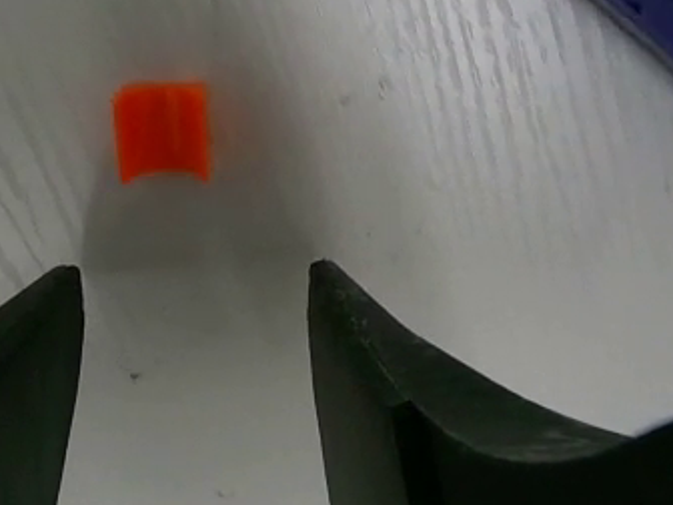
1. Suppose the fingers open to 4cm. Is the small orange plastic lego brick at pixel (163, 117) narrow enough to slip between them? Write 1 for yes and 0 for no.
1
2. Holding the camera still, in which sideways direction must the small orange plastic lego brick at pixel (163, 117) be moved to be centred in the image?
right
